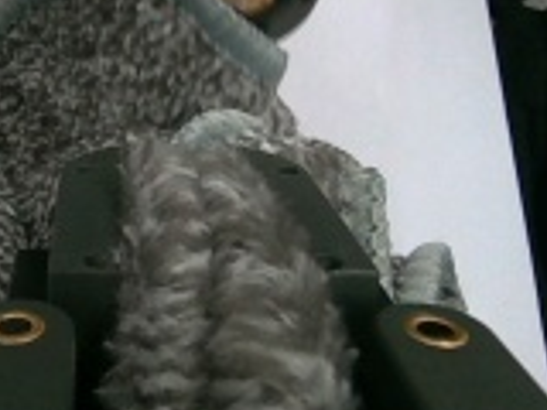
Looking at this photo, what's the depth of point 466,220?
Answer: about 26 centimeters
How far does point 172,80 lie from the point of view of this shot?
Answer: about 14 centimeters
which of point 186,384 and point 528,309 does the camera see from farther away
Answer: point 528,309
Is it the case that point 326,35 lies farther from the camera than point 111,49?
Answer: yes
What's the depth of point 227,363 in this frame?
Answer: about 7 centimeters
